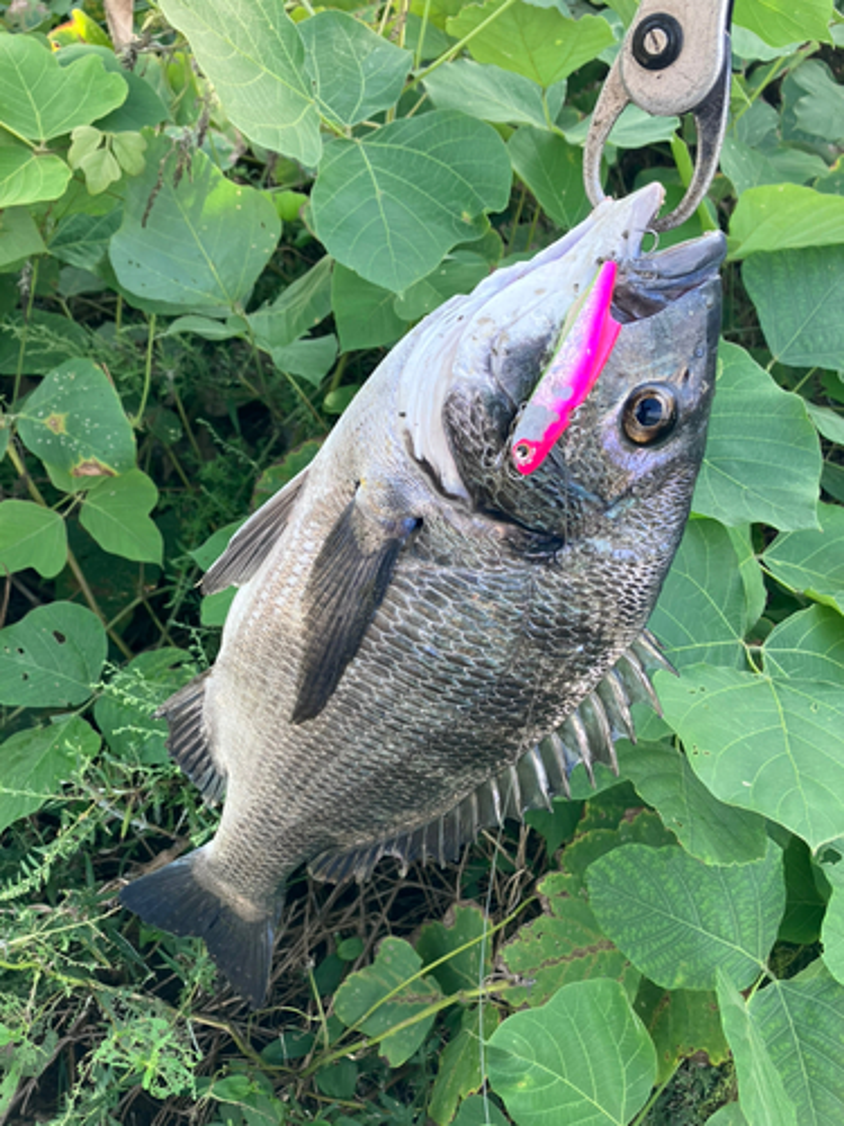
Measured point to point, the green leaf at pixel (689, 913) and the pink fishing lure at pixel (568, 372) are 34 cm apart.
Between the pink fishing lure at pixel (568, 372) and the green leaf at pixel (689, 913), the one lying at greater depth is the green leaf.
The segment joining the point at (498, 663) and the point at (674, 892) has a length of 22 cm.
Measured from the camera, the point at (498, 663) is 50 cm away.
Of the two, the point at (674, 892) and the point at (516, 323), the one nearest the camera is the point at (516, 323).
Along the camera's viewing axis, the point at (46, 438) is 68 cm out.
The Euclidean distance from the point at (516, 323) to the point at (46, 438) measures 35 cm.
